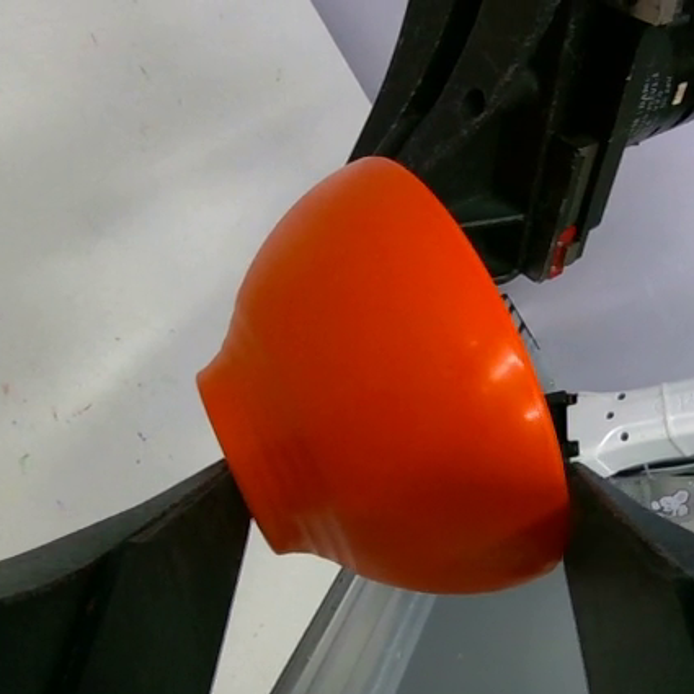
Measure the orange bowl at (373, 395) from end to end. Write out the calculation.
True size ≈ 8.8 cm
Endpoints: (287, 215), (463, 591)
Size in pixels = √((463 - 287)² + (591 - 215)²) = 415 px
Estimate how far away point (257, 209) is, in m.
0.519
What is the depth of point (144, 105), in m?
0.454
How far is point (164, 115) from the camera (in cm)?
46.6
